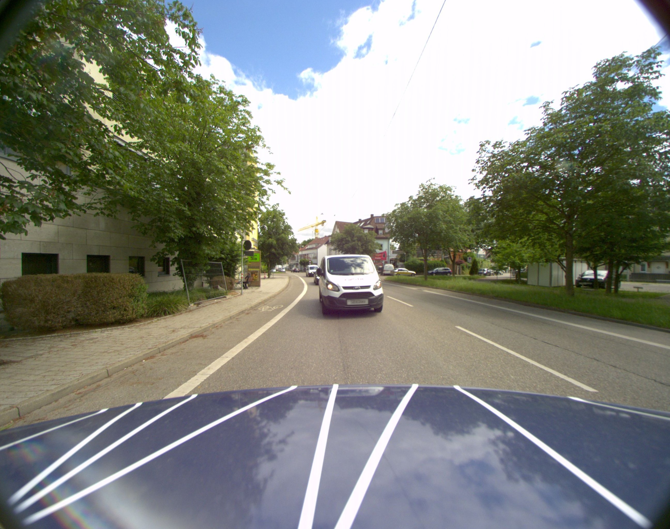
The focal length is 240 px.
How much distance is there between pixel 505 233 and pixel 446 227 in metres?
4.97

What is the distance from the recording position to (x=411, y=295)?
43.8ft

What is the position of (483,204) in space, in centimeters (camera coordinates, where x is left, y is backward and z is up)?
(-666, -1064, 281)

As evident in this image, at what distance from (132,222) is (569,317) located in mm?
15580

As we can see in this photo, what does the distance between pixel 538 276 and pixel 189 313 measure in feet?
80.1

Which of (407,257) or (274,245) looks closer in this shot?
(274,245)

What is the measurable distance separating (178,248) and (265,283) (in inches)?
566

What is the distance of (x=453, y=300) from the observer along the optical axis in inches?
456

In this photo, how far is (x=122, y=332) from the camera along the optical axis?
250 inches

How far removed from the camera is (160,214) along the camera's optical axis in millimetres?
8075

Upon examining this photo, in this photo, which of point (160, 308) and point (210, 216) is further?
point (210, 216)

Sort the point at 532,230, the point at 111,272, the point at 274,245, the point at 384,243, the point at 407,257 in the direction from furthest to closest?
the point at 384,243 → the point at 407,257 → the point at 274,245 → the point at 532,230 → the point at 111,272

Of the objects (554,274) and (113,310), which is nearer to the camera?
(113,310)

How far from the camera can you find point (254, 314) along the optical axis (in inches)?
356

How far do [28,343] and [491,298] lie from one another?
16.1 metres

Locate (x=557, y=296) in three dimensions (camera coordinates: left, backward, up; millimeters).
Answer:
(-10541, -11214, -1422)

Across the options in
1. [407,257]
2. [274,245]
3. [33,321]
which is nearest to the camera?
[33,321]

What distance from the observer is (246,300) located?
1224 centimetres

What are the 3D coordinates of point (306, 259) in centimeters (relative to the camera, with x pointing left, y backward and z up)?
(949, -7477, 224)

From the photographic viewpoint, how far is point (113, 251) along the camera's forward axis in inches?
346

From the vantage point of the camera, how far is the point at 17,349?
504cm

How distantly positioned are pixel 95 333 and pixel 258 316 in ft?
14.0

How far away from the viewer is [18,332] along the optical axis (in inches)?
244
